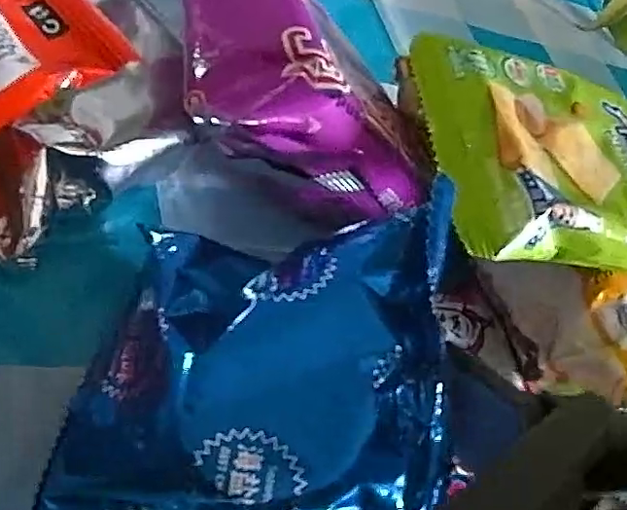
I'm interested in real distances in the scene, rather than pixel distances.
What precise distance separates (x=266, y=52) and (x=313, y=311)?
0.068m

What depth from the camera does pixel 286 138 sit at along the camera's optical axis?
15.6cm

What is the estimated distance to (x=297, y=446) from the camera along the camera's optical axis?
4.47 inches

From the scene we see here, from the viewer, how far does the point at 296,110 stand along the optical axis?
0.156 meters

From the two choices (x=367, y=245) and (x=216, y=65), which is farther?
(x=216, y=65)

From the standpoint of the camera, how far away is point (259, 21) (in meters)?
0.172

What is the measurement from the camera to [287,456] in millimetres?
112

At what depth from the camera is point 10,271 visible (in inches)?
6.61

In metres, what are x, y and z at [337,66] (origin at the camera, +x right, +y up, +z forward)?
(0.006, 0.045, 0.171)

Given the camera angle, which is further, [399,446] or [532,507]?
[399,446]

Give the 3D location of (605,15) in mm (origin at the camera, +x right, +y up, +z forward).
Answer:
(174, 133, 382)

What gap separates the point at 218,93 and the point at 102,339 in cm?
6.6

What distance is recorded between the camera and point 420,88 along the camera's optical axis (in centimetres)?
18.4

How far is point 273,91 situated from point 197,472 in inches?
3.37

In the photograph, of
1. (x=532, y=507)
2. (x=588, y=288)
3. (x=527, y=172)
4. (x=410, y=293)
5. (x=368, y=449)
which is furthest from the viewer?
(x=588, y=288)

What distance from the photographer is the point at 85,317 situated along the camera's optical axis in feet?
0.568

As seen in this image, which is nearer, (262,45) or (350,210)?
(262,45)

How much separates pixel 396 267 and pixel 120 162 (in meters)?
0.078

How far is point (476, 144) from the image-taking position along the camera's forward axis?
6.69 inches

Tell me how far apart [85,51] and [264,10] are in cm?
4.8

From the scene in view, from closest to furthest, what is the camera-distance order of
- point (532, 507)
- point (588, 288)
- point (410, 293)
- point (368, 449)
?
point (532, 507)
point (368, 449)
point (410, 293)
point (588, 288)

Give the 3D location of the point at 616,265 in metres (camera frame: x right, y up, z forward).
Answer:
(0.079, -0.004, 0.177)

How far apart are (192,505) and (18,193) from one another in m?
0.085
